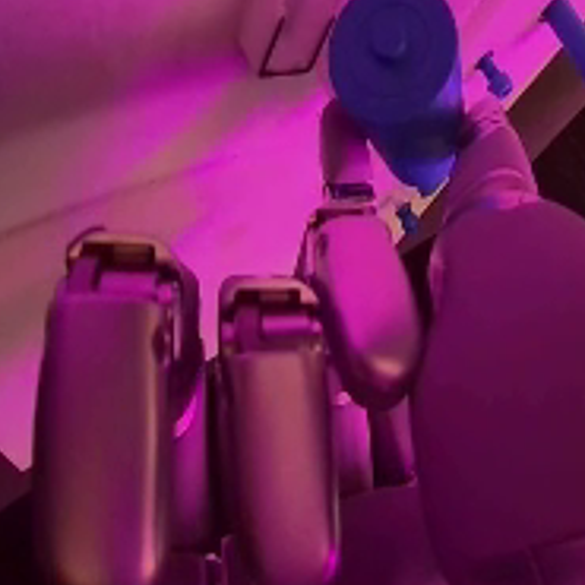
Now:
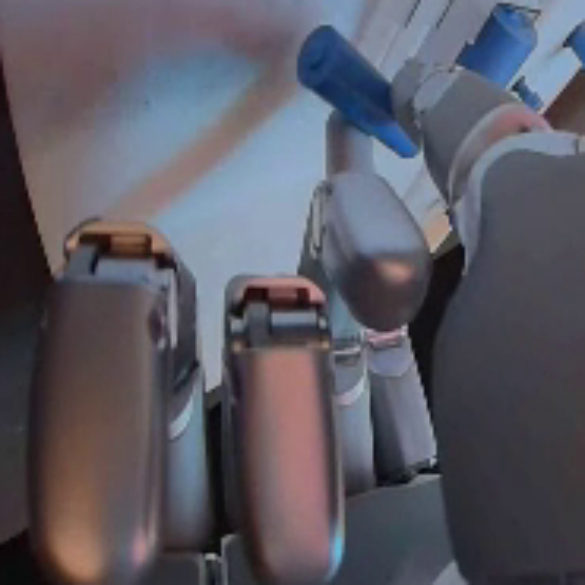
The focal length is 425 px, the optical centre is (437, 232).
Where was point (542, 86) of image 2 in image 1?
[513, 67]
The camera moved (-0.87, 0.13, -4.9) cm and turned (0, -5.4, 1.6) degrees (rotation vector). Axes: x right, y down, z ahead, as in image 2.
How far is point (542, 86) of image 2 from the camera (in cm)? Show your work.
Same point in image 1: (513, 67)
Lens distortion: too large to triangulate
Estimated depth ≈ 31.1 cm
